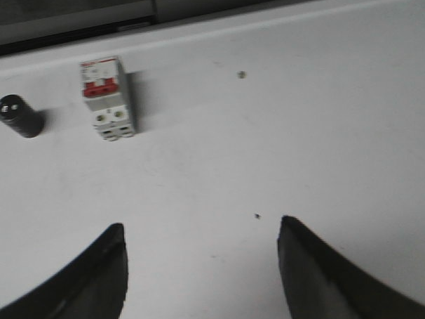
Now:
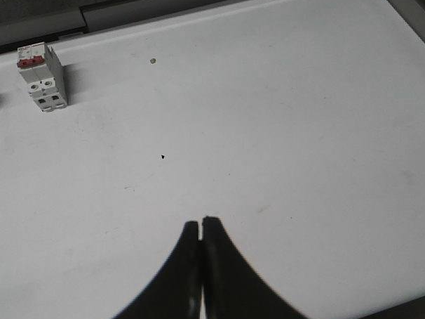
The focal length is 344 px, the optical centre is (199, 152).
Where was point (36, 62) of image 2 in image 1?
[108, 90]
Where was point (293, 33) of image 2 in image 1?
out of view
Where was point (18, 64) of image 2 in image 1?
[84, 93]
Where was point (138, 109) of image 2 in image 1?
[226, 146]
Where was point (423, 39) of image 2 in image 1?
out of view
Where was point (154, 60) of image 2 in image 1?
[243, 73]
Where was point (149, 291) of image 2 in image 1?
on the gripper
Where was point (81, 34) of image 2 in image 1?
[148, 25]
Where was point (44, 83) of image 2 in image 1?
[114, 114]
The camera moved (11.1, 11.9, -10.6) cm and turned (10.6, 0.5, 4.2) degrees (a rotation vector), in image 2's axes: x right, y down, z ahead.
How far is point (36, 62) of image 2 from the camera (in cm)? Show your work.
In image 1: (108, 90)
Lens distortion: small
Without the rotation = (108, 90) rotated by (-10.6, -0.5, -4.2) degrees = (104, 161)
Disparity in y = 161 - 62 = 99 px
Pixels from centre = 161 - 152 = 9 px
Depth = (focal length * move down - pixels from centre * move ahead) / disparity = (344 * 11.9 - 9 * (-10.6)) / 99 = (4093.6 - (-95.4)) / 99 = 4189 / 99 = 42.3 cm
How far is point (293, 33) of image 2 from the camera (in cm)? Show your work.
In image 1: out of view, so can't triangulate
Depth ≈ 53.4 cm
